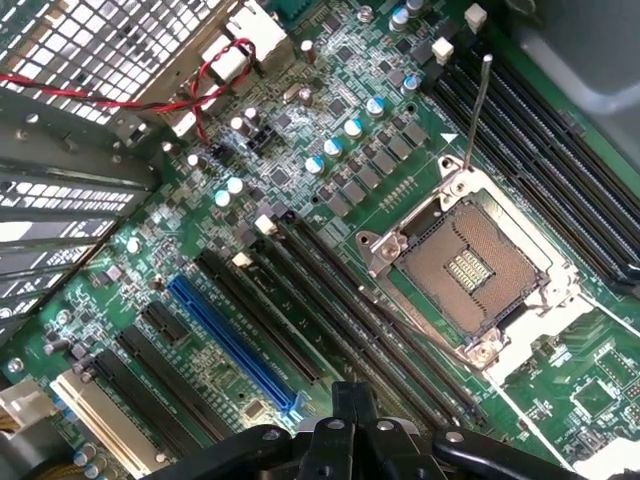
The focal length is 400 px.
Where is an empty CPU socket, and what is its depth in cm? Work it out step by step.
Pixel: (465, 264)
Edges: (415, 205), (534, 341)
Apparent size = sqrt((534 - 415)**2 + (341 - 205)**2) = 181 px
True size ~ 8.8 cm
Distance from the camera = focal length * true size / apparent size = 400 * 8.8 / 181 = 19.4 cm
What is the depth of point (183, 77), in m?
0.185
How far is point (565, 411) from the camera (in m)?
0.202
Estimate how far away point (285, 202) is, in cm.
20.7
